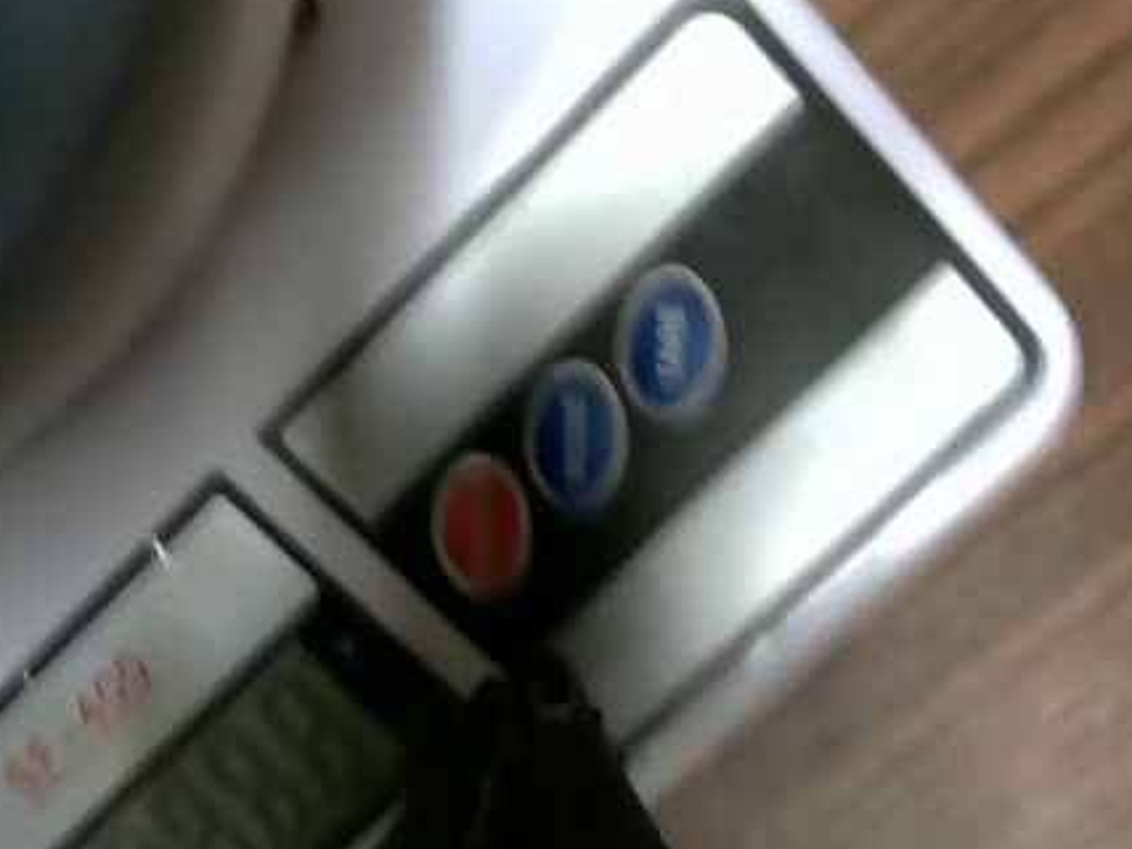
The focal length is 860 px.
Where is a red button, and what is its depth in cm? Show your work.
Location: (478, 523)
Opposite edges: (481, 452), (481, 598)
Size in pixels = 598 - 452 = 146 px
Physical size ~ 1.7 cm
Depth = focal length * physical size / size in pixels = 860 * 1.7 / 146 = 10.0 cm
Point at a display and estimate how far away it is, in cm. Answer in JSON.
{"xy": [216, 776], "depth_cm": 10.1}
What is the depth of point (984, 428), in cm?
9.5
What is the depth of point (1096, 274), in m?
0.107
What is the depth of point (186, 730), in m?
0.100
